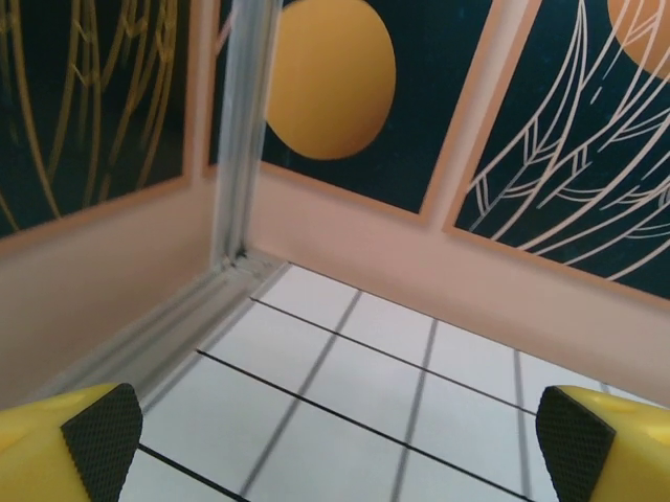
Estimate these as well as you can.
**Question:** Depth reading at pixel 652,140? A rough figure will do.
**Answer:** 383 mm.

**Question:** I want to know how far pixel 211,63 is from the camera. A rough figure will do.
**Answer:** 430 mm.

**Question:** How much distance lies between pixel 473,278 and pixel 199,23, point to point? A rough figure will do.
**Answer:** 403 mm.

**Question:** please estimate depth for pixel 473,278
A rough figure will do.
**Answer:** 498 mm.

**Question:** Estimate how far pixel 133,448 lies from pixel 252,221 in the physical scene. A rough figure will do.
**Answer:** 495 mm.

